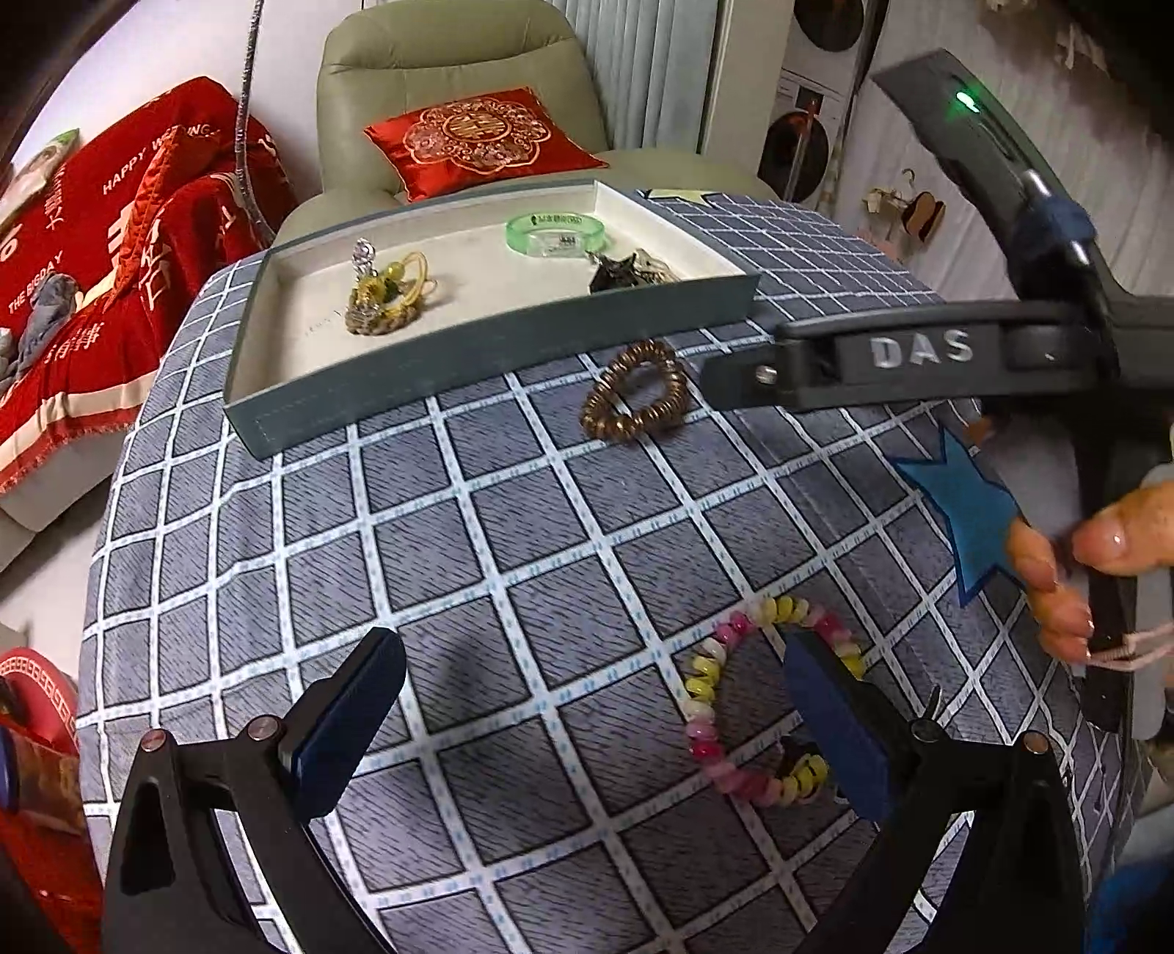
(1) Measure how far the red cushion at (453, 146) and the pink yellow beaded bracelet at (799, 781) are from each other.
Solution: ~101.3 cm
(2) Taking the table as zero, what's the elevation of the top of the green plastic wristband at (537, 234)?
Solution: ~2.0 cm
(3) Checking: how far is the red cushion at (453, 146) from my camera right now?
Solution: ~65.5 cm
